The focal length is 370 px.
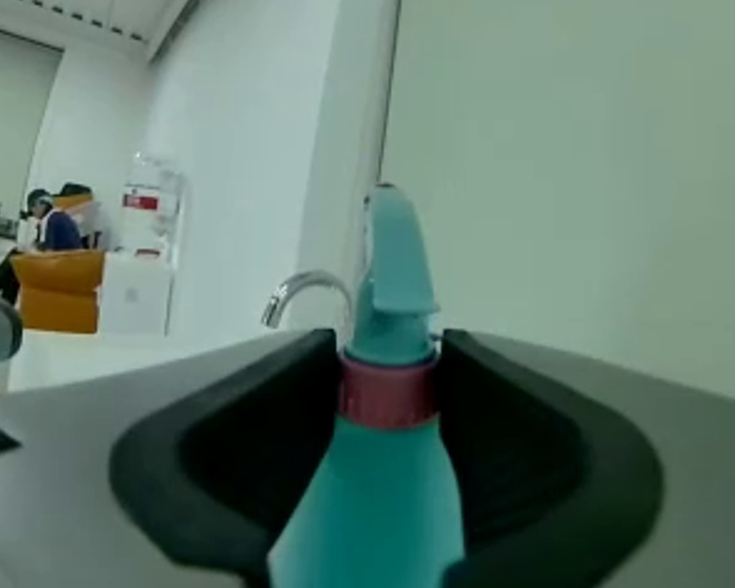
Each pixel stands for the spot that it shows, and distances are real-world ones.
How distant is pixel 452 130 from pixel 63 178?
411.1 cm

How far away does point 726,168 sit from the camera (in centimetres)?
35.1

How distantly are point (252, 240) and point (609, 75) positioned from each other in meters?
0.877

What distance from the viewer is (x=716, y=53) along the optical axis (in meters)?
0.319

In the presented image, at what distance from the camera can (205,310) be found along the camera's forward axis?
123.6cm

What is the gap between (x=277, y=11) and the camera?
971 millimetres

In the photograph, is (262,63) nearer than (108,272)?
Yes

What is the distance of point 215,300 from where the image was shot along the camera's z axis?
117.1cm

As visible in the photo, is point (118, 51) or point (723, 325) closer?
point (723, 325)

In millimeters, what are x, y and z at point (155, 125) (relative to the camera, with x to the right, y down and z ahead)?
(-1657, -1158, 2496)

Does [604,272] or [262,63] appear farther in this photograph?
[262,63]

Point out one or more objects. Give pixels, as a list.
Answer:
- teal spray bottle (357, 546)

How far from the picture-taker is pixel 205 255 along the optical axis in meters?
1.274

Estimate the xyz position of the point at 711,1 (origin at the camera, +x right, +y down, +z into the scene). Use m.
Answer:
(0.501, -0.366, 0.297)

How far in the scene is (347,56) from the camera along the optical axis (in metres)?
0.757

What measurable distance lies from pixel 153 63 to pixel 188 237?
3.307 metres

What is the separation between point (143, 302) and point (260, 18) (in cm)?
123.1

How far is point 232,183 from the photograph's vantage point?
1112 mm
